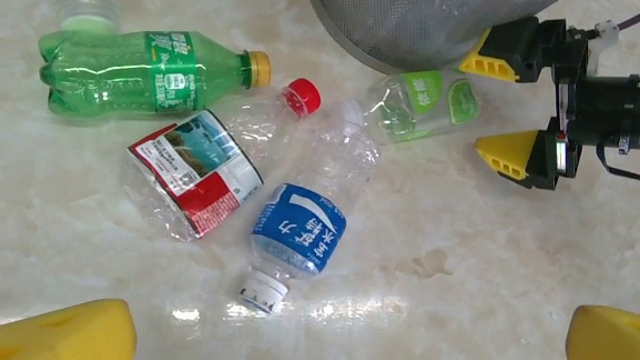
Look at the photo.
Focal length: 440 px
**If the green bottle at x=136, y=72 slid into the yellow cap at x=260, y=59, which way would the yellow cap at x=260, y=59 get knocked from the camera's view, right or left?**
right

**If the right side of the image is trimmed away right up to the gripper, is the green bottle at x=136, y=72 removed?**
no

